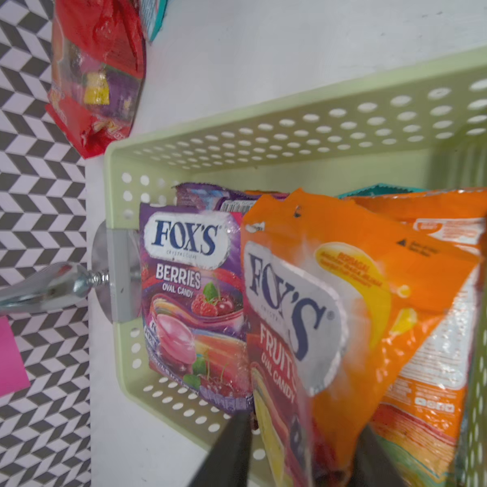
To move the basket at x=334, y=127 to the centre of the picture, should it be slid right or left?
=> left
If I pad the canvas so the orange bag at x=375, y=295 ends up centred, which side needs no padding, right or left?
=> left
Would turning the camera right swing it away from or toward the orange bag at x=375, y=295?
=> toward
